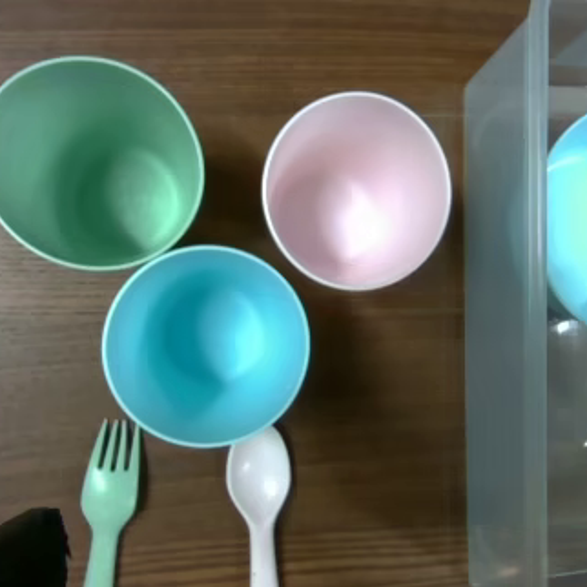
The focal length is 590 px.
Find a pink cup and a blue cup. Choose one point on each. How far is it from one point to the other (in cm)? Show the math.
Pink cup: pixel (358, 188), depth ≈ 31.1 cm
Blue cup: pixel (208, 338), depth ≈ 30.0 cm
Difference in the image plane ≈ 10.9 cm
Depth difference = 31.1 − 30.0 = 1.1 cm
Straight-line distance = √(difference in the image plane² + depth difference²) = √(10.9² + 1.1²) = 11.0 cm
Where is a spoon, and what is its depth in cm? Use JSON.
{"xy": [256, 462], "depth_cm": 30.7}
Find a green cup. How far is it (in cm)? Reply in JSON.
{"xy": [90, 170], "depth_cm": 28.0}
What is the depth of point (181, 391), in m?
0.274
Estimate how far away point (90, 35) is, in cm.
28.4
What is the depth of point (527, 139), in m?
0.238
